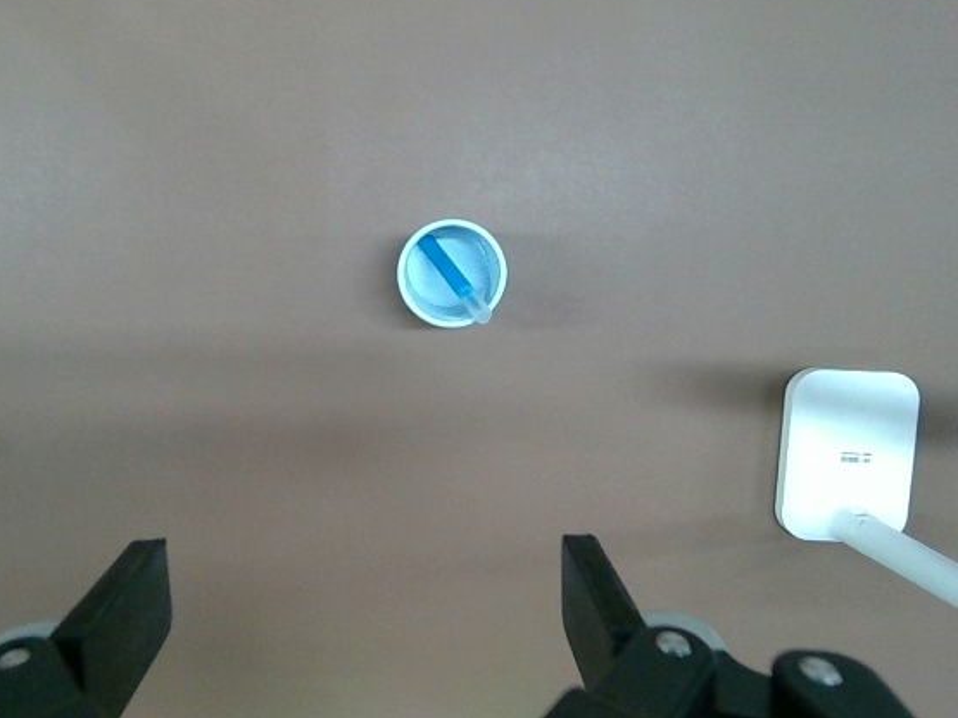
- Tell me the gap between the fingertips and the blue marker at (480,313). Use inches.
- ~15.7 in
